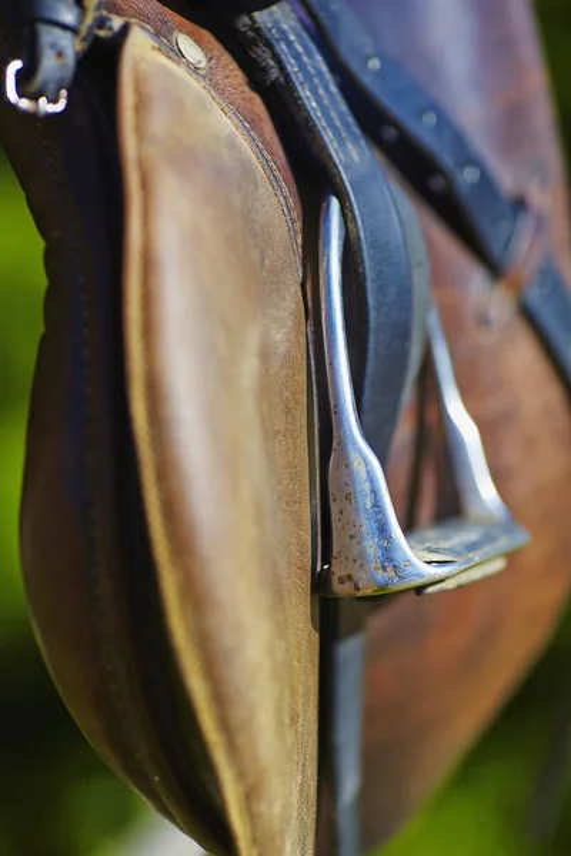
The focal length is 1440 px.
Question: What is the direct line distance between the metal stirrup iron at [367, 482] and the surface at [94, 49]? No need to be exact. Tell me briefly.
Answer: Estimated: 167 millimetres.

Question: Depth reading at the metal stirrup iron at [367, 482]? No need to be exact. Tell me briefly.
Answer: Maybe 487 millimetres.

Question: Based on this photo, what's the distance between the surface at [103, 471] and the surface at [231, 641]? No need to be exact. Answer in a sentence.
Answer: I get 63 millimetres.

Question: From the camera, how far is the surface at [103, 471]? No need to be exact. Tell me briefly.
Answer: About 424 millimetres.

Question: From this vantage point, how far off is the surface at [72, 287]? No need to be exact. Tell me briefly.
Answer: Looks like 438 millimetres.

